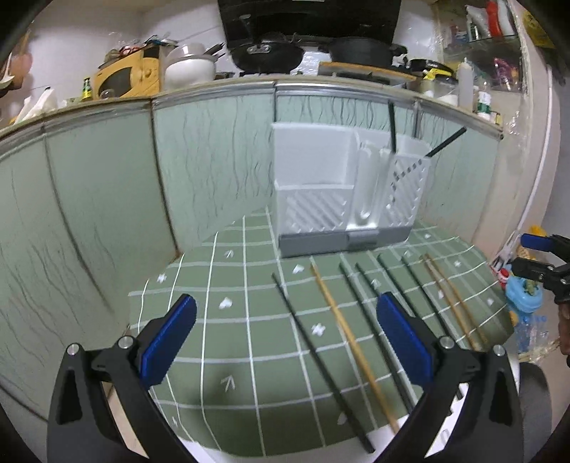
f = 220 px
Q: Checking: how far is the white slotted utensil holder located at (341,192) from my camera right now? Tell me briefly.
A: Maybe 282 mm.
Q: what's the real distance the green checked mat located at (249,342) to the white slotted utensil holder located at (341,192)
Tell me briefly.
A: Straight line: 216 mm.
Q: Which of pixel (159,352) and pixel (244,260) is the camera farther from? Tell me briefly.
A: Looks like pixel (244,260).
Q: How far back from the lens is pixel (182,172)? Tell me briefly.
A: The depth is 711 mm.
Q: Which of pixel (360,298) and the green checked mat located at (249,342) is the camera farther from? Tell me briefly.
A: It would be pixel (360,298).
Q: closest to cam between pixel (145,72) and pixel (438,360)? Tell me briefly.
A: Pixel (438,360) is nearer the lens.
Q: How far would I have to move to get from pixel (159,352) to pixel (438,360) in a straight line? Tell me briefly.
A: About 105 mm apart.
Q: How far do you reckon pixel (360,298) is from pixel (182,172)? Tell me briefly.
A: Around 723 mm, point to point.
